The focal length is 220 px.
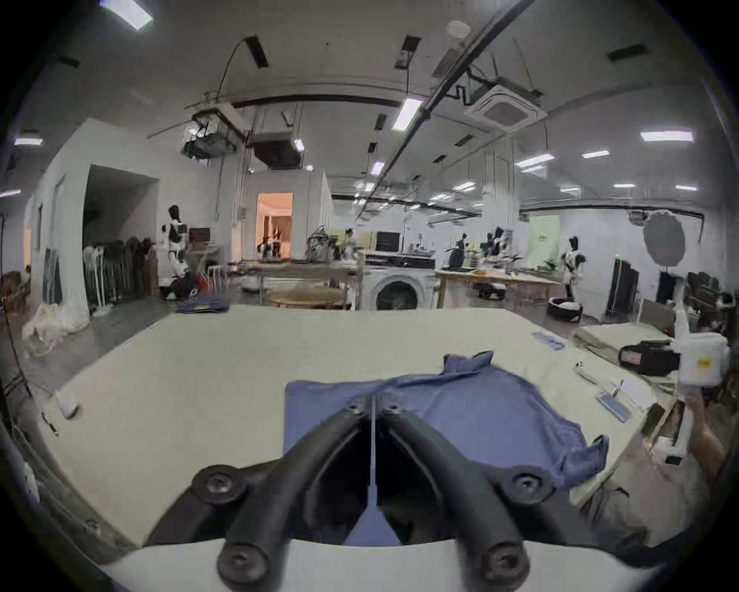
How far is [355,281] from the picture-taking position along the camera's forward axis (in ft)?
5.98

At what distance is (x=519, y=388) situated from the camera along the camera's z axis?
20.54 inches

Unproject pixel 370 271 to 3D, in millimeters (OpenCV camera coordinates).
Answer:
(1, -196, 1672)

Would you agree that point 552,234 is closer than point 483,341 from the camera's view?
No

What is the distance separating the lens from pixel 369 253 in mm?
1672

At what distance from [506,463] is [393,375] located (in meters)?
0.39

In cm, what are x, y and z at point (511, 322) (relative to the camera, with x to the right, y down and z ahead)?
(83.6, 15.0, 112.0)

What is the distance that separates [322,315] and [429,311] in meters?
0.61

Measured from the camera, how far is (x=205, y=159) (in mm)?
4248

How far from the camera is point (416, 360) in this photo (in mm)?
706

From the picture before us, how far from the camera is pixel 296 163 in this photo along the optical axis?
5387mm

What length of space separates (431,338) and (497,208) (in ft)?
22.85

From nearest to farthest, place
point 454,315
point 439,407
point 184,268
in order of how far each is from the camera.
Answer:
1. point 439,407
2. point 454,315
3. point 184,268

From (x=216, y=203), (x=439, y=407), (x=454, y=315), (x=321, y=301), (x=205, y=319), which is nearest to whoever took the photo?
(x=439, y=407)

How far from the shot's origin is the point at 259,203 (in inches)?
226.69

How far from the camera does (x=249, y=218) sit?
5741mm

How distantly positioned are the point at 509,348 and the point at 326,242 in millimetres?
1582

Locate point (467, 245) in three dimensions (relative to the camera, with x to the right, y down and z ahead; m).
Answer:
(3.215, -1.674, 6.631)

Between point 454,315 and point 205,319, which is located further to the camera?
point 454,315

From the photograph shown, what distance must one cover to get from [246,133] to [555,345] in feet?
22.95

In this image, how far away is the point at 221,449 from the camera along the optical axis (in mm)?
282

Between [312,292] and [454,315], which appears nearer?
[454,315]

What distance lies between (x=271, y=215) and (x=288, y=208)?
576 millimetres
